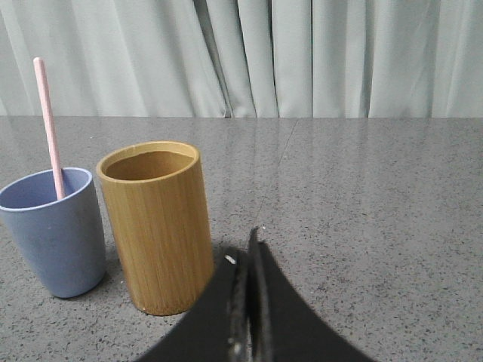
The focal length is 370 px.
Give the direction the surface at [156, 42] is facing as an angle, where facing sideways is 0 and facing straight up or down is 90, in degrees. 3
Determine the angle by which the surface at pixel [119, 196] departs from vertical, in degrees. 1
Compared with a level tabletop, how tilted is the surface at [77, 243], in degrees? 82
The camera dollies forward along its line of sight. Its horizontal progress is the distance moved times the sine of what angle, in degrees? 63
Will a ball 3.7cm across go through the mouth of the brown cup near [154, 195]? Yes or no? Yes
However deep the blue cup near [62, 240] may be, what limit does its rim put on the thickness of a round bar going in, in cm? 7.4
